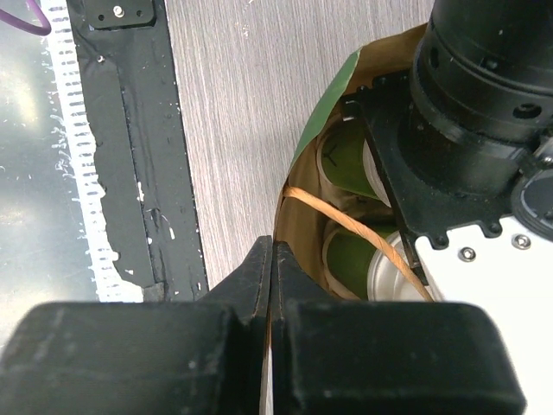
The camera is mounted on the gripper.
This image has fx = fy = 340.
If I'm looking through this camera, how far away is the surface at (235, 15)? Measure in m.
Estimated at 0.367m.
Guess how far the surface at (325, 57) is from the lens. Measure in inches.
It's 14.8in away.
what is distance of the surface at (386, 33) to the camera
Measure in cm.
I'd estimate 37.6cm.
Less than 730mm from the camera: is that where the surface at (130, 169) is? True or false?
true
